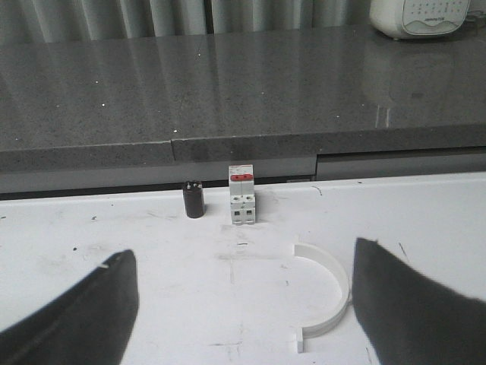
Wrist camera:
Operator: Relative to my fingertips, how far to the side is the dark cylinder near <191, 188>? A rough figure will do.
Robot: 76mm to the left.
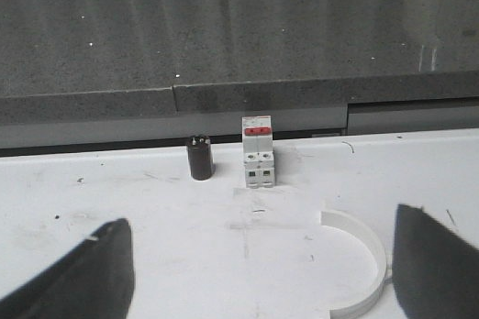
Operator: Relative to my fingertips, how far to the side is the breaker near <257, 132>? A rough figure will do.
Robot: 6mm to the left.
